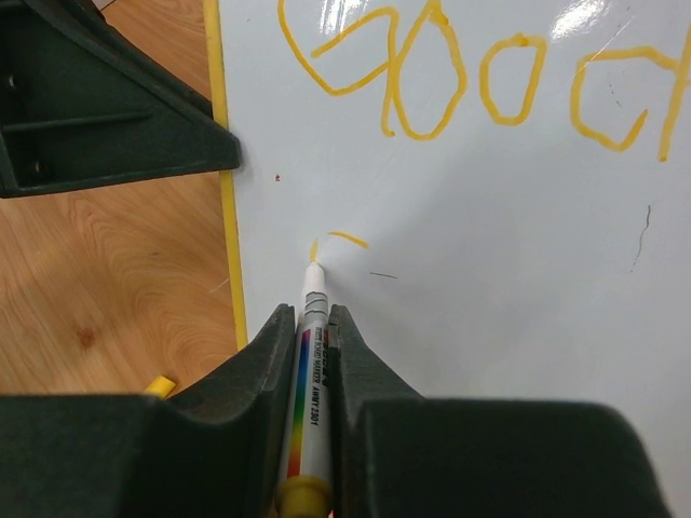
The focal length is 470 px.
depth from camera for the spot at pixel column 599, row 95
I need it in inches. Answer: around 5.6 inches
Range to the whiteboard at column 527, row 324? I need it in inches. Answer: around 7.2 inches
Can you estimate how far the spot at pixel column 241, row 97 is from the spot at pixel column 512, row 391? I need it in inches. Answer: around 6.4 inches
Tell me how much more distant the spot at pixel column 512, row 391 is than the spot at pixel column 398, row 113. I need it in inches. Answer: around 1.6 inches
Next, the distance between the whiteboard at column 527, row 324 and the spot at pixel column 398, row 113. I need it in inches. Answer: around 3.8 inches
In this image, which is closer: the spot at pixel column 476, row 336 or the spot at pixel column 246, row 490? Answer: the spot at pixel column 246, row 490
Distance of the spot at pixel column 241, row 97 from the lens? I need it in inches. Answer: around 6.8 inches
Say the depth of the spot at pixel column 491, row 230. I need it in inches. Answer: around 6.7 inches
